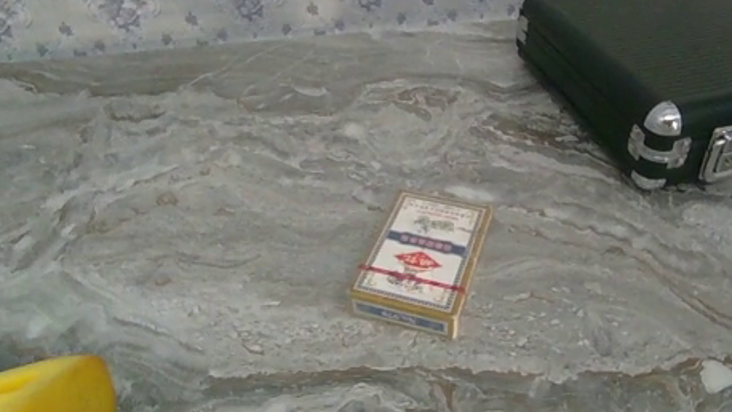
Looking at the small card pack at (414, 278) and the black case at (705, 72), what sits nearer the lens is the small card pack.
The black case at (705, 72) lies at a distance from the small card pack at (414, 278) of about 23.7 centimeters.
The small card pack at (414, 278) is approximately 5.7 centimeters in width.
